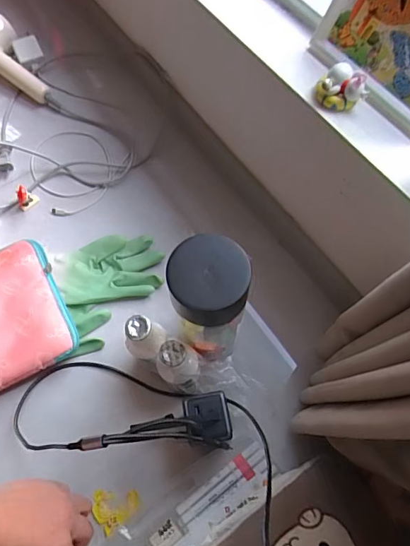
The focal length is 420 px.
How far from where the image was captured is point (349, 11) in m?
0.47

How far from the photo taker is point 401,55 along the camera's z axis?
17.56 inches

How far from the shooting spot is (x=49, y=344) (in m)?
0.57

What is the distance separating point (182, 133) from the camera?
0.74 metres

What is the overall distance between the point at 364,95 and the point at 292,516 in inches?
17.91

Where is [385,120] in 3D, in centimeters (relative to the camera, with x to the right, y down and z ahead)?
(19.4, -16.4, 45.0)

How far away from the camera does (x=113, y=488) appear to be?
0.55 m

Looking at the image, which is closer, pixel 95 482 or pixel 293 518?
pixel 293 518

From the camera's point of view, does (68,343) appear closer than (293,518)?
No

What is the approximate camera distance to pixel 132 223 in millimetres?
713

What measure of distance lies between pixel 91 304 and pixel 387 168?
1.463 ft

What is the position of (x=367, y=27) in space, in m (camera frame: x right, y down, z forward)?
(0.180, -0.272, 0.463)

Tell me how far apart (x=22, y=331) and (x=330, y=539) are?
45.2 centimetres

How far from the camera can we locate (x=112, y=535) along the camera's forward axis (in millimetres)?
514

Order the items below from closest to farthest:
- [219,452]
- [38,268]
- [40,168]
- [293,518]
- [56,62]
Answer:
1. [293,518]
2. [219,452]
3. [38,268]
4. [40,168]
5. [56,62]

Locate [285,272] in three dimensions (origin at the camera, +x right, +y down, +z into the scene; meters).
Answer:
(0.133, -0.001, 0.685)

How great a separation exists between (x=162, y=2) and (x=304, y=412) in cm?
61.1

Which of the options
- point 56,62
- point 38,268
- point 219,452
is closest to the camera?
point 219,452

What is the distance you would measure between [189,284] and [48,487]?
0.25 metres

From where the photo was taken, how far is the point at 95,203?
0.72 m

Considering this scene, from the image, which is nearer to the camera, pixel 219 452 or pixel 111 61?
pixel 219 452

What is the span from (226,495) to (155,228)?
1.358 ft

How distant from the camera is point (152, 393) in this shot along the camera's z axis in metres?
0.60
